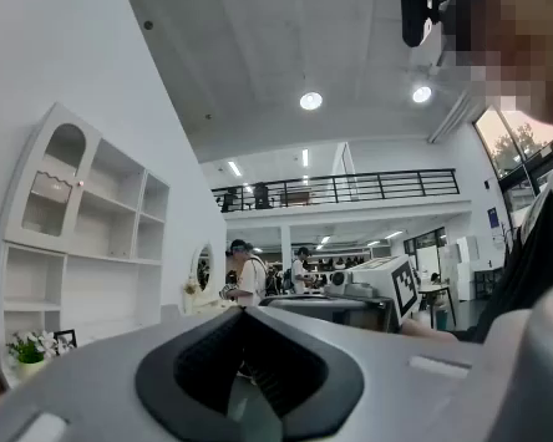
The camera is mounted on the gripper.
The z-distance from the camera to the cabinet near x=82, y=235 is 29.7 inches.
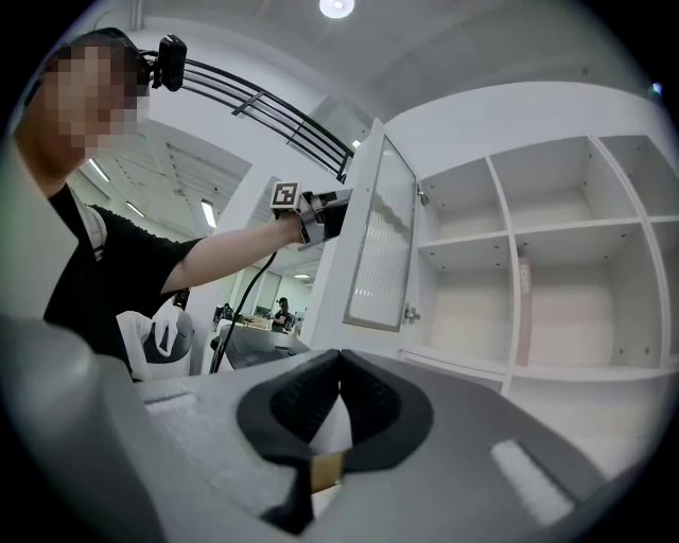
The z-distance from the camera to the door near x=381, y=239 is 14.9 inches.
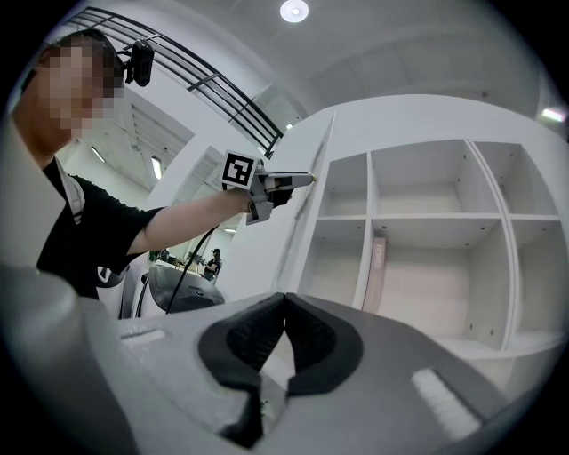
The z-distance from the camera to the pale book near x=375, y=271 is 13.4 inches.
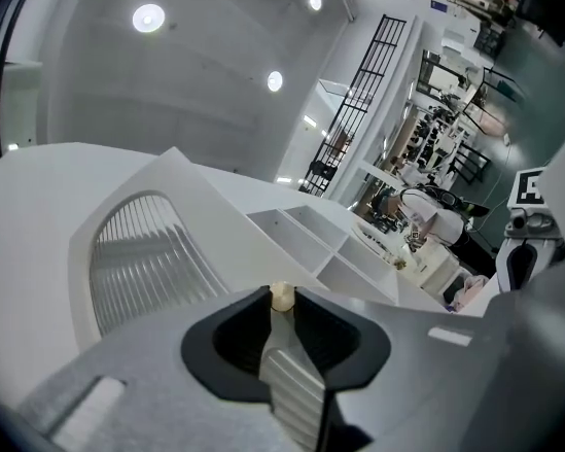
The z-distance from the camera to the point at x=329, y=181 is 185.6 inches.
